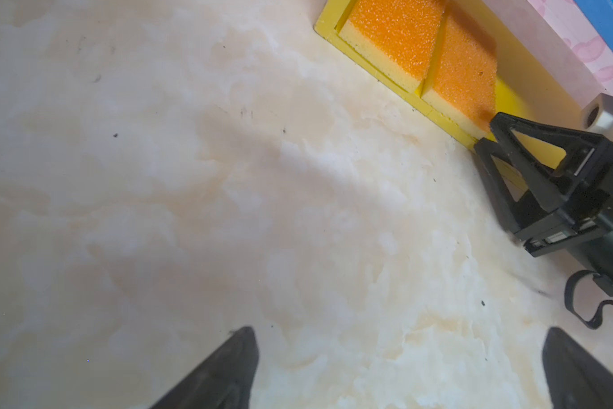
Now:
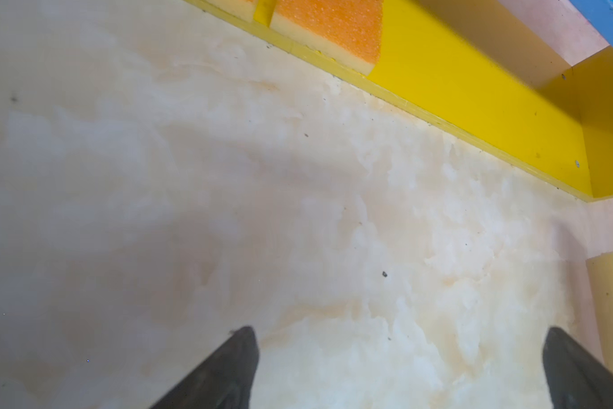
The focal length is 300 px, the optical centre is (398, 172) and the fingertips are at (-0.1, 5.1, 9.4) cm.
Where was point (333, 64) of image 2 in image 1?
[455, 128]
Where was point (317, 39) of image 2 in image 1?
[453, 110]
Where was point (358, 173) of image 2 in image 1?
[466, 216]
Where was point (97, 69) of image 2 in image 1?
[323, 116]
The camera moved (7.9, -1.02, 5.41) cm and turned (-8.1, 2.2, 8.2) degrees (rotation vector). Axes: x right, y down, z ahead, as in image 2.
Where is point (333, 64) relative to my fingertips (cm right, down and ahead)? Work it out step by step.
Match in image 1: (455, 128)
Lens distortion: small
Without the rotation = (455, 128) rotated by (8.1, -2.2, -8.2) degrees = (435, 77)
Disparity in x = 435 - 333 = 102 px
Pixels from centre = 435 - 398 = 37 px
Depth = (focal length * move right - pixels from centre * move ahead) / disparity = (300 * 7.9 - 37 * 5.41) / 102 = (2370 - 200.17) / 102 = 2169.83 / 102 = 21.3 cm
Right of the camera ~ -4.5 cm
Down from the camera ~ -7.2 cm
From the fingertips = (right, down, depth) - fingertips = (-4.5, -7.2, 21.3) - (-0.1, 5.1, 9.4) = (-4.4, -12.3, 11.9) cm
Between the fingers? no
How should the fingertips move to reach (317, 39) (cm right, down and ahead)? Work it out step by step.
Match in image 1: (453, 110)
Lens distortion: small
Without the rotation = (453, 110) rotated by (8.1, -2.2, -8.2) degrees = (430, 58)
Disparity in x = 430 - 317 = 113 px
Pixels from centre = 430 - 398 = 32 px
Depth = (focal length * move right - pixels from centre * move ahead) / disparity = (300 * 7.9 - 32 * 5.41) / 113 = (2370 - 173.12) / 113 = 2196.88 / 113 = 19.4 cm
Right of the camera ~ -5.2 cm
Down from the camera ~ -8.1 cm
From the fingertips = (right, down, depth) - fingertips = (-5.2, -8.1, 19.4) - (-0.1, 5.1, 9.4) = (-5.1, -13.2, 10.0) cm
Between the fingers? no
